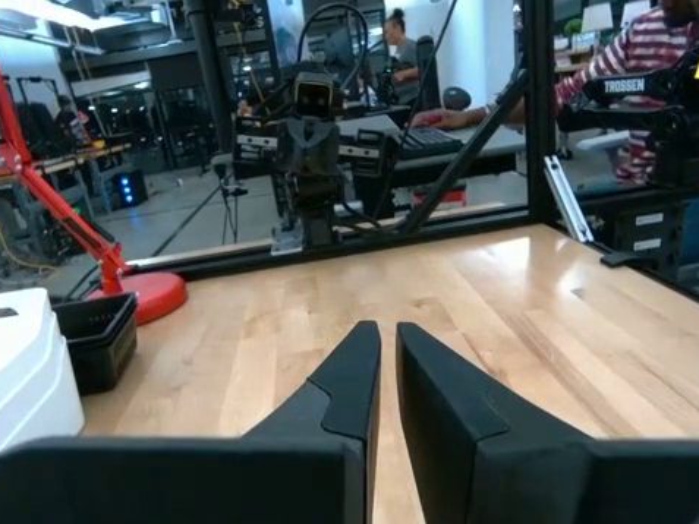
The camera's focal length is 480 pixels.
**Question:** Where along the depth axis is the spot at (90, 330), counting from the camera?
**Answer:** The depth is 0.53 m.

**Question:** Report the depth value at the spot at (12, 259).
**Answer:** 3.60 m or so.

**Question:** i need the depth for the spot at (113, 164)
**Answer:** 4.69 m, roughly.

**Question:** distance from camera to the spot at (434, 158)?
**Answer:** 1.12 m.

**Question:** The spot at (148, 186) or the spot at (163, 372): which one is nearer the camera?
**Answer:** Looks like the spot at (163, 372).

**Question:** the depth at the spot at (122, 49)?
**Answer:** The depth is 4.48 m.

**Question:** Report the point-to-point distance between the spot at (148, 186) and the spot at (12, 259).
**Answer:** ~1.54 m

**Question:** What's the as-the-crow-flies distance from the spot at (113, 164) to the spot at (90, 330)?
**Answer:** Just about 4.76 m.

